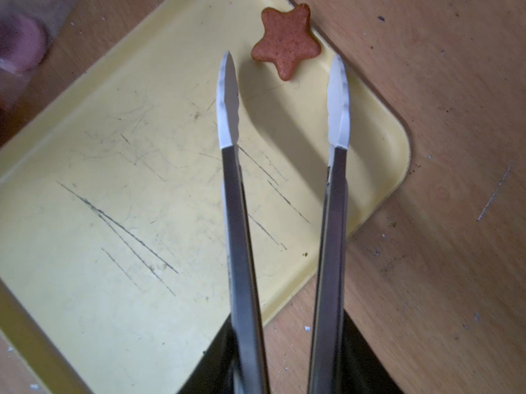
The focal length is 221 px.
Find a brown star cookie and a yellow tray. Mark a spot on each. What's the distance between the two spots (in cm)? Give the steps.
Brown star cookie: pixel (285, 44), depth ≈ 16.8 cm
Yellow tray: pixel (99, 239), depth ≈ 17.0 cm
Difference across the image ≈ 19.9 cm
Depth difference = 17.0 − 16.8 = 0.2 cm
Straight-line distance = √(difference across the image² + depth difference²) = √(19.9² + 0.2²) = 19.9 cm
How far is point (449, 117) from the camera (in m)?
0.183
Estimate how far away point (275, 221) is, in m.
0.173
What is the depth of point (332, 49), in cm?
17.9
